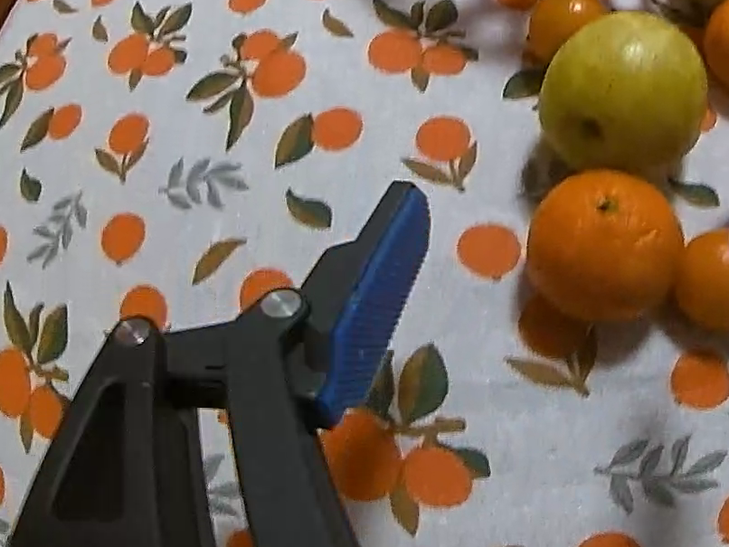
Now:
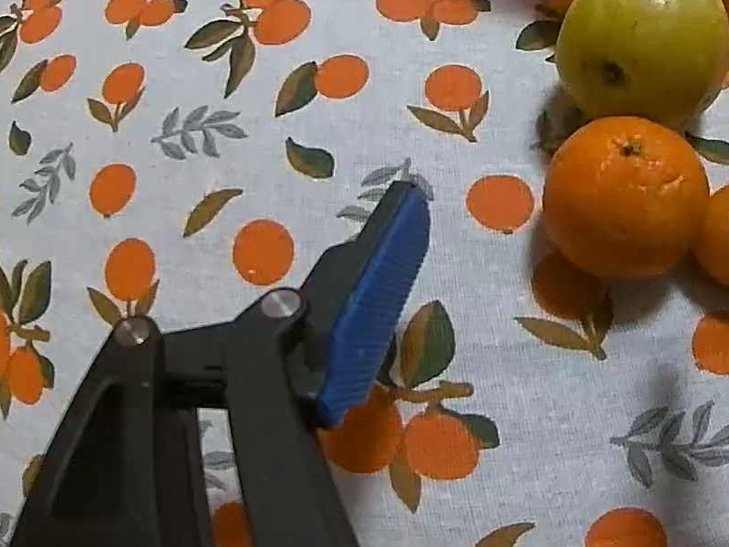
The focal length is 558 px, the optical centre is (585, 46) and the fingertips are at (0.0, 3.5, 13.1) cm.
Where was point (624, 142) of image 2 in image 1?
[601, 199]
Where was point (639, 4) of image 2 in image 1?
[614, 65]
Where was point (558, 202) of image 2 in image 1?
[542, 250]
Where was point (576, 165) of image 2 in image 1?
[557, 218]
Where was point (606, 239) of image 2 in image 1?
[587, 286]
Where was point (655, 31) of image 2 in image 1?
[630, 91]
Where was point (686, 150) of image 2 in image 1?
[661, 204]
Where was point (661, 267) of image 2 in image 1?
[641, 309]
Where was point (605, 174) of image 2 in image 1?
[584, 229]
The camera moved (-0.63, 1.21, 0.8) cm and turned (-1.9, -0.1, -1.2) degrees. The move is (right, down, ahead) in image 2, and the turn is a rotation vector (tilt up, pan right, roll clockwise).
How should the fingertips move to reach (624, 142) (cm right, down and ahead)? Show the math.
Same point in image 1: (601, 199)
Lens distortion: too large to triangulate
Depth by eye ≈ 14.2 cm
Right of the camera = (x - centre x) · depth / focal length = (624 - 585) · 14.2 / 558 = 1.0 cm
Down from the camera = (y - centre y) · depth / focal length = (142 - 46) · 14.2 / 558 = 2.4 cm
Offset = (right, down, depth) - fingertips = (1.0, 2.4, 14.2) - (0.0, 3.5, 13.1) = (1.0, -1.1, 1.1) cm
Between the fingers? maybe
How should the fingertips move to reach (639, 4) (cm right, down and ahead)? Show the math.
Same point in image 1: (614, 65)
Lens distortion: small
Without the rotation = (614, 65) rotated by (1.9, 0.1, 1.2) degrees = (615, 47)
Parallax in y = 47 - 4 = 43 px
Pixels from centre = 47 - 46 = 1 px
Depth = (focal length · move down - pixels from centre · move ahead) / parallax = (558 · 1.21 - 1 · 0.8) / 43 = (675.18 - 0.8) / 43 = 674.38 / 43 = 15.7 cm
Right of the camera = (x - centre x) · depth / focal length = (639 - 585) · 15.7 / 558 = 1.5 cm
Down from the camera = (y - centre y) · depth / focal length = (4 - 46) · 15.7 / 558 = -1.2 cm
Offset = (right, down, depth) - fingertips = (1.5, -1.2, 15.7) - (0.0, 3.5, 13.1) = (1.5, -4.7, 2.6) cm
Between the fingers? no
